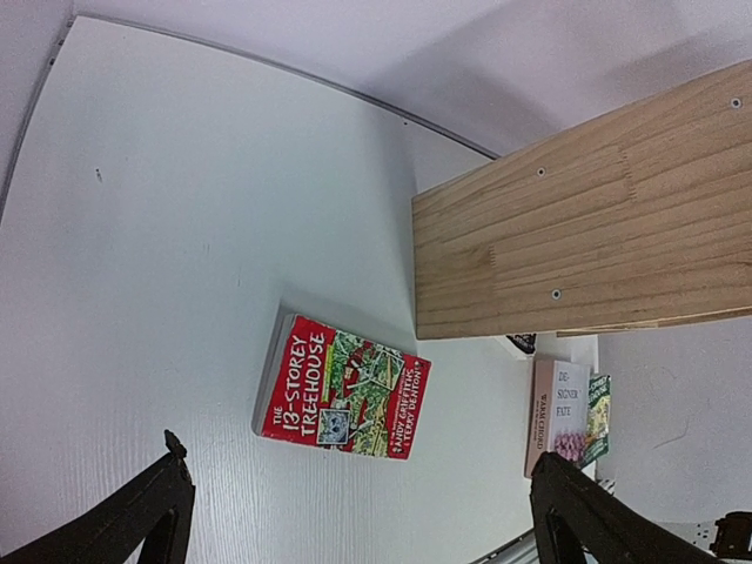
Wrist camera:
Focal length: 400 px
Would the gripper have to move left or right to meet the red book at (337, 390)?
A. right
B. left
B
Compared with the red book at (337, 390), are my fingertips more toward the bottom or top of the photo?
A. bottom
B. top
A
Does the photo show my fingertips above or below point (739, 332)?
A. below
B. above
A
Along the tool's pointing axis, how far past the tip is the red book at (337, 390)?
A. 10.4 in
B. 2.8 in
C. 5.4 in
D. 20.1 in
A
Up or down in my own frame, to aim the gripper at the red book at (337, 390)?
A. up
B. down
B
